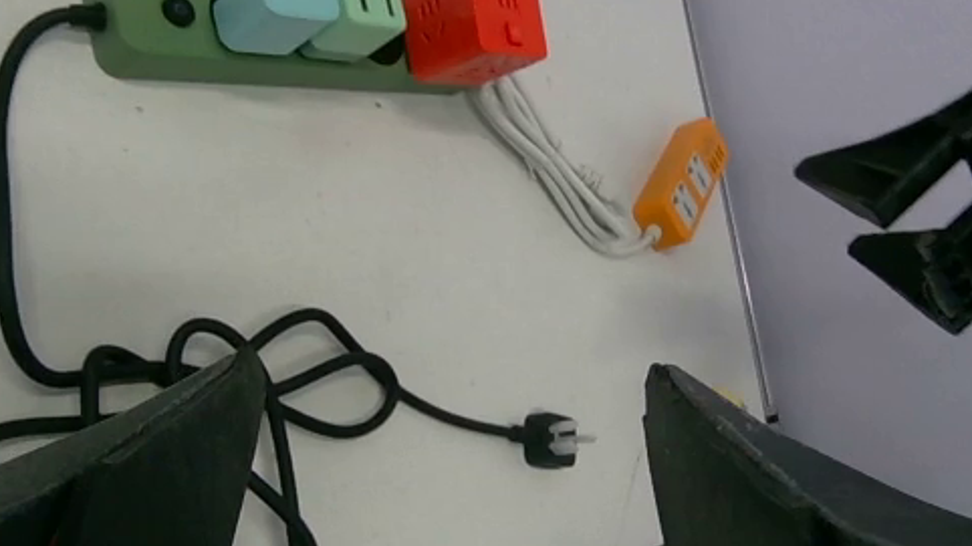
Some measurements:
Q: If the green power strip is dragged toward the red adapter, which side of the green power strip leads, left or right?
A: Right
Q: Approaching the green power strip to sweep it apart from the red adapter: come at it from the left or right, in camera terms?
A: Right
